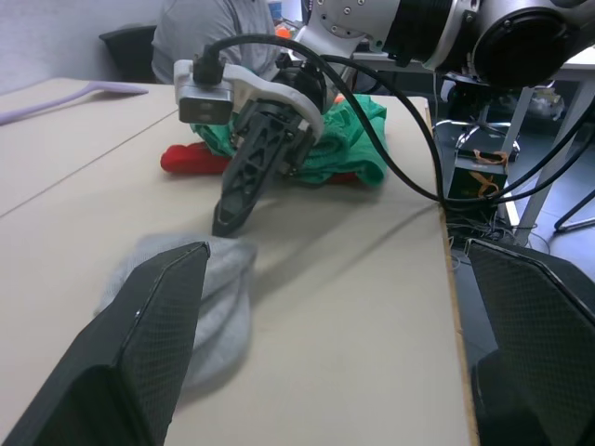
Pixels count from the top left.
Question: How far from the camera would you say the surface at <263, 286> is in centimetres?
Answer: 24.3cm.

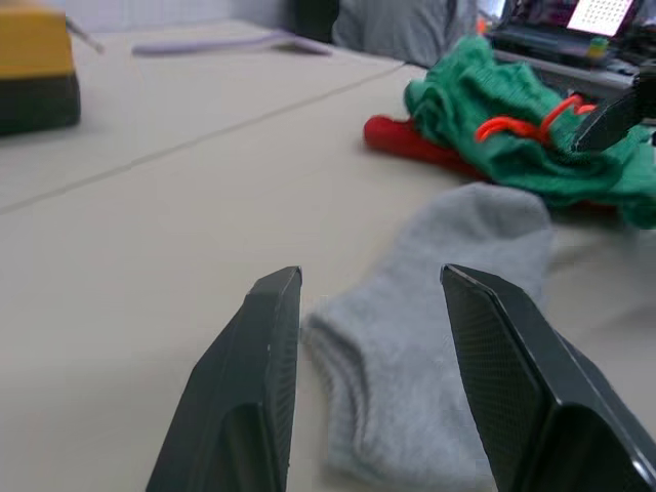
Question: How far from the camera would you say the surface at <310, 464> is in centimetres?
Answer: 13.2cm.

